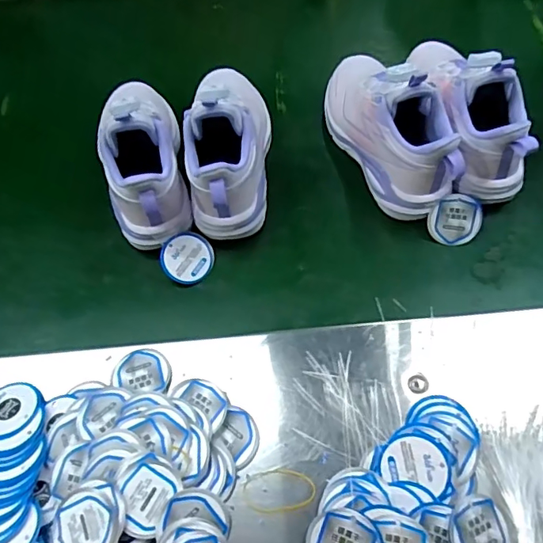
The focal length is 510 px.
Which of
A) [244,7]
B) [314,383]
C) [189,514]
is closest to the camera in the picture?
[189,514]

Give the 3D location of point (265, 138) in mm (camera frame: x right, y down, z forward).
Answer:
(-6, -141, 544)

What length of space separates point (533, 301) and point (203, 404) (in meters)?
0.30

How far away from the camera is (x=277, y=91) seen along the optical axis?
0.61 m

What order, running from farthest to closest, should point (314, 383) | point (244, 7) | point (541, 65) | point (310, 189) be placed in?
1. point (244, 7)
2. point (541, 65)
3. point (310, 189)
4. point (314, 383)

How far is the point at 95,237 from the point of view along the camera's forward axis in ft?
1.70

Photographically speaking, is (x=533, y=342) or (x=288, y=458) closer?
(x=288, y=458)

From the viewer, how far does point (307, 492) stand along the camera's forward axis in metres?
0.37

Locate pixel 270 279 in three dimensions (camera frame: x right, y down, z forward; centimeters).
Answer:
(-0.1, 0.8, 48.7)

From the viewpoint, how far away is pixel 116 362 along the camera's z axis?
16.97 inches

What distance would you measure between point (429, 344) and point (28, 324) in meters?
0.36

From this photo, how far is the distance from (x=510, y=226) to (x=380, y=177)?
5.40 inches

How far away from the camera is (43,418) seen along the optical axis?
15.85 inches

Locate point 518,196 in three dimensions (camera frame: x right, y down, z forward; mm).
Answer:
(248, -75, 511)

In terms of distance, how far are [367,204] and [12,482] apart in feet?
1.29

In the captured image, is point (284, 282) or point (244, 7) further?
point (244, 7)

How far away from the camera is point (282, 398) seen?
40.5 cm

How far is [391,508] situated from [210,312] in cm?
22.3

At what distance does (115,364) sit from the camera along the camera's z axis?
1.405 feet

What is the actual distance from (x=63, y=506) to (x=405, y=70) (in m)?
0.45

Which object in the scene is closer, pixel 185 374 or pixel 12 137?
pixel 185 374

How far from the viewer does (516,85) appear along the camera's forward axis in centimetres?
46.9

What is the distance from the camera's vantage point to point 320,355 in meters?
0.42
